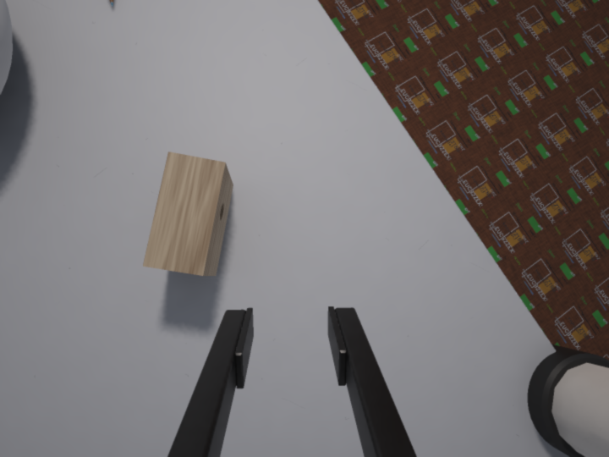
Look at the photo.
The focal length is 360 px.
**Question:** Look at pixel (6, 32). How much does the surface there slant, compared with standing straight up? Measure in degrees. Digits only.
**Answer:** 15

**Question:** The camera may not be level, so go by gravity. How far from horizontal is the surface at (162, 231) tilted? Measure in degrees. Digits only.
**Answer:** 0

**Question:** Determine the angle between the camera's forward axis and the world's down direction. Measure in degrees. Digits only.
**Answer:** 10

